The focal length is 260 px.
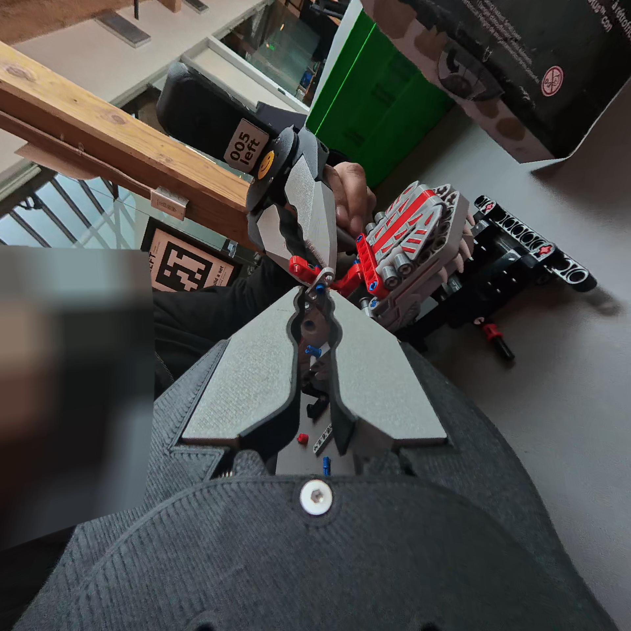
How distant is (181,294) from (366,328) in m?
0.431

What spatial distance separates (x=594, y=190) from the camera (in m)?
0.125

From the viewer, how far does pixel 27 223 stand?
110.43 inches

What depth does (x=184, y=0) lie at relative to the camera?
4.218 m

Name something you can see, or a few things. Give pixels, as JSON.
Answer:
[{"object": "blue pin", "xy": [320, 288]}]

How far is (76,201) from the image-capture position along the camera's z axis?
3052mm

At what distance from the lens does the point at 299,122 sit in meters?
1.346

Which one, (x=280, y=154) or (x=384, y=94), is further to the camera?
(x=384, y=94)

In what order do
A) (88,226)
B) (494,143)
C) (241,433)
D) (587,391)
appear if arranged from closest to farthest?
1. (241,433)
2. (587,391)
3. (494,143)
4. (88,226)

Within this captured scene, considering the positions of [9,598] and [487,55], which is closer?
[487,55]

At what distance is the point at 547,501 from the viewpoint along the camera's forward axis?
0.100 metres

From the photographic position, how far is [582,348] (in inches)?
4.25

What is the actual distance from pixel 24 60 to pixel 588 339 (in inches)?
57.50

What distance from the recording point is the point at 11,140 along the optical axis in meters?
2.052

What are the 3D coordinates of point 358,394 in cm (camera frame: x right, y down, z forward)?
(1.2, 2.2, 7.5)

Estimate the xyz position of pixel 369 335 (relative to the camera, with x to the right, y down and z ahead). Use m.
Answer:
(0.020, 0.007, 0.099)

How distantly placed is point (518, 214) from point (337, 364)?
5.98 inches

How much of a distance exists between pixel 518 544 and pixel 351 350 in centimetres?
5.8
